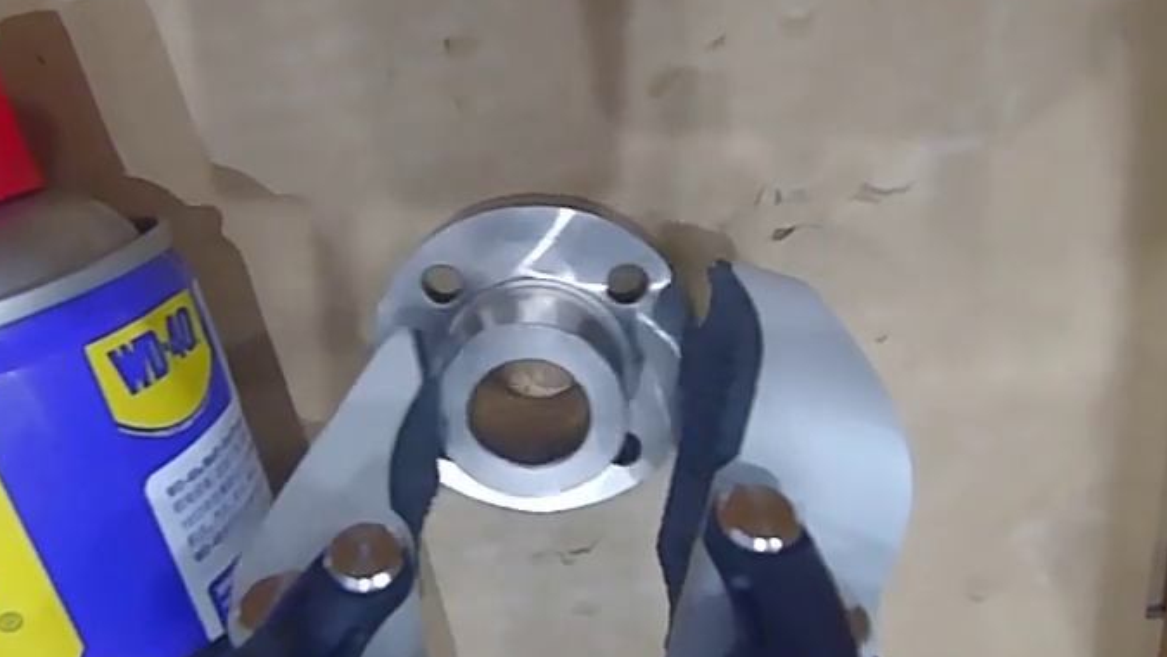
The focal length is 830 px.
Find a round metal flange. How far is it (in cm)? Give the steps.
Location: (548, 312)
Opposite edges: (482, 207), (613, 497)
Apparent span = √((613 - 482)² + (497 - 207)²) = 318 px
Physical span ≈ 5.1 cm
Depth = focal length · physical span / apparent span = 830 · 5.1 / 318 = 13.3 cm
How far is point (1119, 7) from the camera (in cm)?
11.2
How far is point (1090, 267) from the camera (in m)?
0.127
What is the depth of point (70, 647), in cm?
10.3
